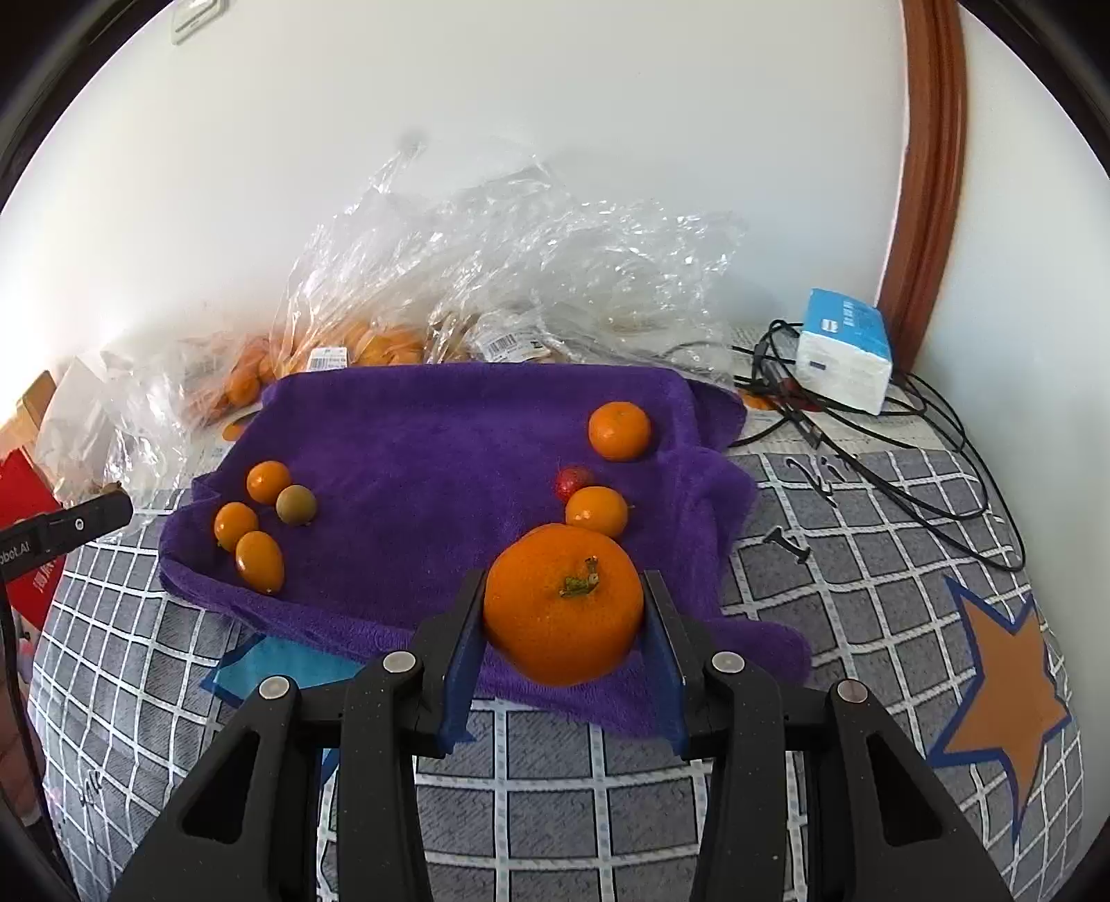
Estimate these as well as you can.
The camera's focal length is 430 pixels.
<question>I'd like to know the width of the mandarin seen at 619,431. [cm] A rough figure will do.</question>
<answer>4 centimetres</answer>
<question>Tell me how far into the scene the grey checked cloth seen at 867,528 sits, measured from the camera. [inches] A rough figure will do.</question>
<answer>9 inches</answer>
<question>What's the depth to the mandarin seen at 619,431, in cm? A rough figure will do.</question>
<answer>26 centimetres</answer>
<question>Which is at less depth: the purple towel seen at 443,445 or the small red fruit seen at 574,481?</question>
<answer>the small red fruit</answer>
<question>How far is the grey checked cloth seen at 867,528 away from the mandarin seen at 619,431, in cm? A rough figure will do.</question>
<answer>18 centimetres</answer>
